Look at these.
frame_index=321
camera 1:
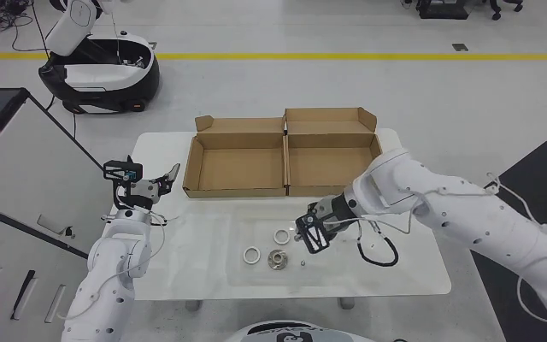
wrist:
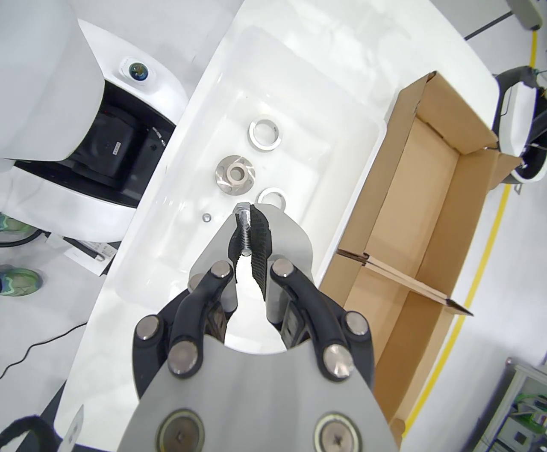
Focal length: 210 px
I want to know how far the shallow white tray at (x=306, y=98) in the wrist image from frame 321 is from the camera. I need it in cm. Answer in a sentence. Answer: By my estimate, the shallow white tray at (x=306, y=98) in the wrist image from frame 321 is 31.5 centimetres from the camera.
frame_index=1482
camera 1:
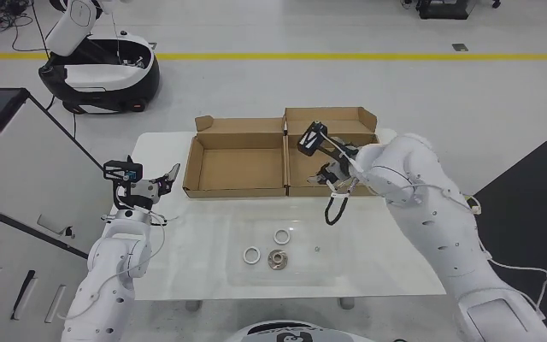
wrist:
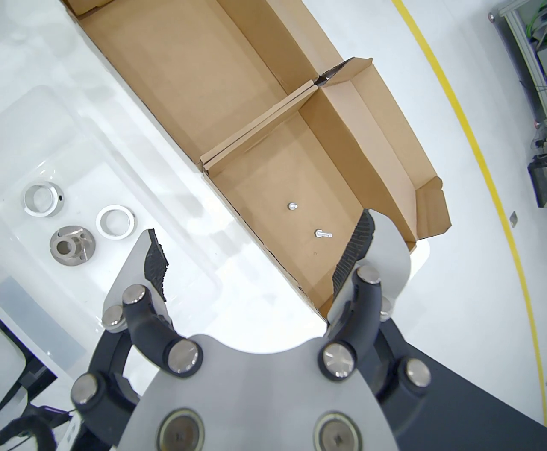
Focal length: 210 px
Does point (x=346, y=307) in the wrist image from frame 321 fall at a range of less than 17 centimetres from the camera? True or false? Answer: false
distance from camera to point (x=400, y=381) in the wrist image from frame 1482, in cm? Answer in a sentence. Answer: In camera coordinates, point (x=400, y=381) in the wrist image from frame 1482 has a depth of 6.1 centimetres.
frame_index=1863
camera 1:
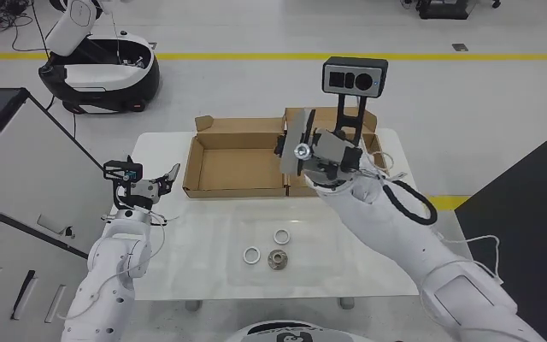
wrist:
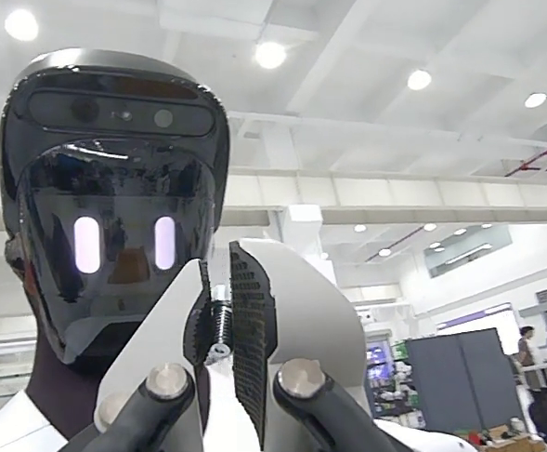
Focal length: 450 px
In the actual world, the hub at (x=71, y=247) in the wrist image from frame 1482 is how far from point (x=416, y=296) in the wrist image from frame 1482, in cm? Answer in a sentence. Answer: Measured in 3D, the distance from the hub at (x=71, y=247) in the wrist image from frame 1482 to point (x=416, y=296) in the wrist image from frame 1482 is 177.6 centimetres.
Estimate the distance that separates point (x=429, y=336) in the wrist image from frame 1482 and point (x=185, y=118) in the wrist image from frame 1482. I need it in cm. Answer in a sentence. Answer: The 3D distance between point (x=429, y=336) in the wrist image from frame 1482 and point (x=185, y=118) in the wrist image from frame 1482 comes to 200.8 centimetres.
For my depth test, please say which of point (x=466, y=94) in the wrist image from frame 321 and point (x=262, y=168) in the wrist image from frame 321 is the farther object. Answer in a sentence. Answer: Looking at point (x=466, y=94) in the wrist image from frame 321 and point (x=262, y=168) in the wrist image from frame 321, the one further back is point (x=466, y=94) in the wrist image from frame 321.
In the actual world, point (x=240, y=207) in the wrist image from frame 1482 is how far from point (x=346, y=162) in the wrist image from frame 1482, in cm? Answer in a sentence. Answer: The estimated distance from point (x=346, y=162) in the wrist image from frame 1482 to point (x=240, y=207) in the wrist image from frame 1482 is 20.1 centimetres.
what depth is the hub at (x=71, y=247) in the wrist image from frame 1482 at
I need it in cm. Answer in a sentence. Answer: The hub at (x=71, y=247) in the wrist image from frame 1482 is at a depth of 26.5 centimetres.
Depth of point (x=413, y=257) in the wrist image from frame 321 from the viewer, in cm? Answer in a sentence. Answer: Relative to the camera, point (x=413, y=257) in the wrist image from frame 321 sits at a depth of 39.2 centimetres.
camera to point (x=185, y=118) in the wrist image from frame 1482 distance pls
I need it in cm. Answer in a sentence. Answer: Seen from the camera, point (x=185, y=118) in the wrist image from frame 1482 lies at a depth of 31.1 centimetres.
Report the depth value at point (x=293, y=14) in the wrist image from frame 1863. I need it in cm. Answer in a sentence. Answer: From where the picture was taken, point (x=293, y=14) in the wrist image from frame 1863 is about 413.5 centimetres away.
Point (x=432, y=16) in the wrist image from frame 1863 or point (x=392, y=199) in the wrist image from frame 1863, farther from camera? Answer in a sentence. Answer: Comparing point (x=432, y=16) in the wrist image from frame 1863 with point (x=392, y=199) in the wrist image from frame 1863, the object at greater depth is point (x=392, y=199) in the wrist image from frame 1863.
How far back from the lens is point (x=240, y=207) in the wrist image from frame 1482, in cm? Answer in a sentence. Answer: Point (x=240, y=207) in the wrist image from frame 1482 lies at roughly 33.5 centimetres from the camera.
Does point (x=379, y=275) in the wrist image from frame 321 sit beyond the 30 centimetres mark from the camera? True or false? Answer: true
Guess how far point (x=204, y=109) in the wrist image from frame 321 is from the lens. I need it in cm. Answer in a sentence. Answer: The depth of point (x=204, y=109) in the wrist image from frame 321 is 27.9 centimetres.
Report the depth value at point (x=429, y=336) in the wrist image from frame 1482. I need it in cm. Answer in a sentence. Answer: Relative to the camera, point (x=429, y=336) in the wrist image from frame 1482 sits at a depth of 140.5 centimetres.
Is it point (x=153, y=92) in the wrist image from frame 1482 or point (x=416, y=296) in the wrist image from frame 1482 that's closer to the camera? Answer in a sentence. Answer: Of point (x=153, y=92) in the wrist image from frame 1482 and point (x=416, y=296) in the wrist image from frame 1482, the shallower in depth is point (x=153, y=92) in the wrist image from frame 1482.
